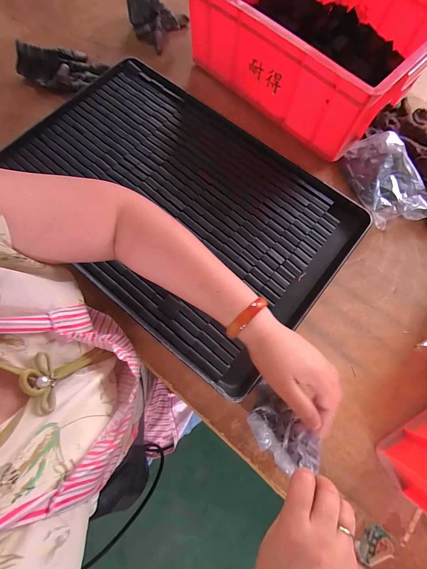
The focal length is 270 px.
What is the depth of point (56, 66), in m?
0.528
